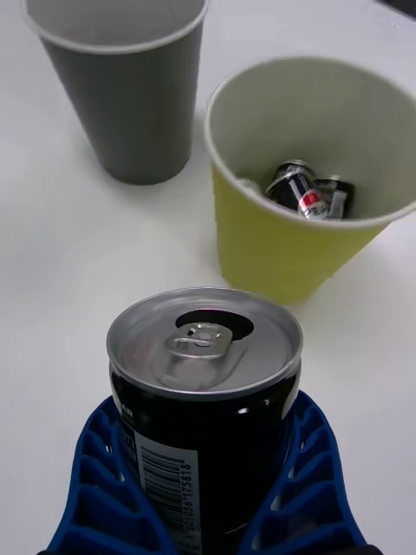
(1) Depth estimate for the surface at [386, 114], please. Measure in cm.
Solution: Estimated at 34 cm.
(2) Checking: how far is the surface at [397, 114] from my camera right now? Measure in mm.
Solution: It's about 327 mm away.
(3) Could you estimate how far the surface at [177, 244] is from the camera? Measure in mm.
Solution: Depth: 504 mm.
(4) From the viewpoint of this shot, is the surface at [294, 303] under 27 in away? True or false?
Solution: true
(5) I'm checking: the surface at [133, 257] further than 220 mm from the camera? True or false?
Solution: true
